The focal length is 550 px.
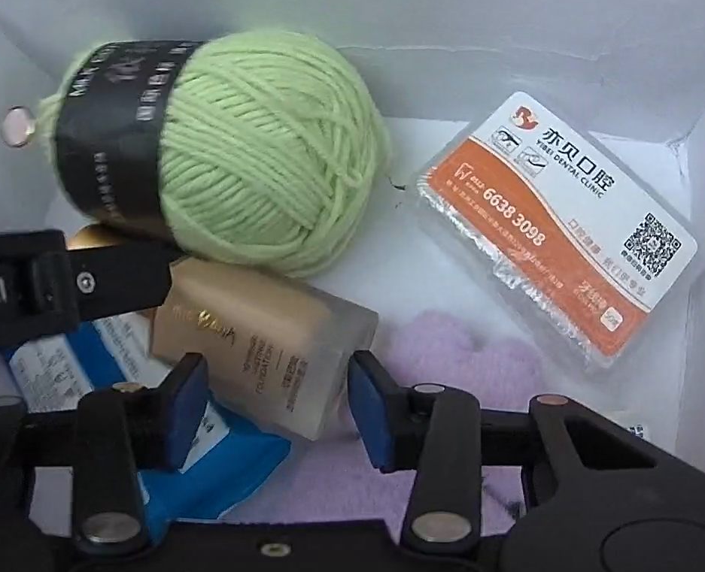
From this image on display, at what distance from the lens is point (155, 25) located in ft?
0.566

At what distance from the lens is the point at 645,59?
0.488 ft

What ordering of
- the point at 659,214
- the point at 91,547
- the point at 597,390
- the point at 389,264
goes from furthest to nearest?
the point at 389,264, the point at 597,390, the point at 659,214, the point at 91,547

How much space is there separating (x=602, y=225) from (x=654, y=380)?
0.197 feet

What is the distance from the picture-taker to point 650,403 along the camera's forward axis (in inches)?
6.68

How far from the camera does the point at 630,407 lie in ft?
0.561

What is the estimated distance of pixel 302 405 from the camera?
16.1 centimetres

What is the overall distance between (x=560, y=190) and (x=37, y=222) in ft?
0.722

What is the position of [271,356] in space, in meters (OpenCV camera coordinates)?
(-0.023, 0.021, 0.161)

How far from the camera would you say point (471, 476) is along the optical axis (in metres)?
0.072

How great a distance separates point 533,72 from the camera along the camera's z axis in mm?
169

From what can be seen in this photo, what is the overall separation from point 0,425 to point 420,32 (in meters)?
0.154

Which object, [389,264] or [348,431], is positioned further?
[389,264]

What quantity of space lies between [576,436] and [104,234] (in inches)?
6.35

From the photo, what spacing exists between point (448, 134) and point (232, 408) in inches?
4.84

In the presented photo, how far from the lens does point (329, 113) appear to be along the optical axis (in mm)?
157

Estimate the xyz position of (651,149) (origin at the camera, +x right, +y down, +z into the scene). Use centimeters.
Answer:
(11.6, -4.9, 18.9)

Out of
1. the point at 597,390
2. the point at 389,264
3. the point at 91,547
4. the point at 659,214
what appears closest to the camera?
the point at 91,547

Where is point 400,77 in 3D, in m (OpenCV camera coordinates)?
(0.018, -0.071, 0.183)

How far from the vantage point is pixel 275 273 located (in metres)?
0.174

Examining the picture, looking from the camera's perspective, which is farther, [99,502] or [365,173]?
[365,173]

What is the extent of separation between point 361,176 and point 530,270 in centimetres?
5.9

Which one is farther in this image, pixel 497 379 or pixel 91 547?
pixel 497 379
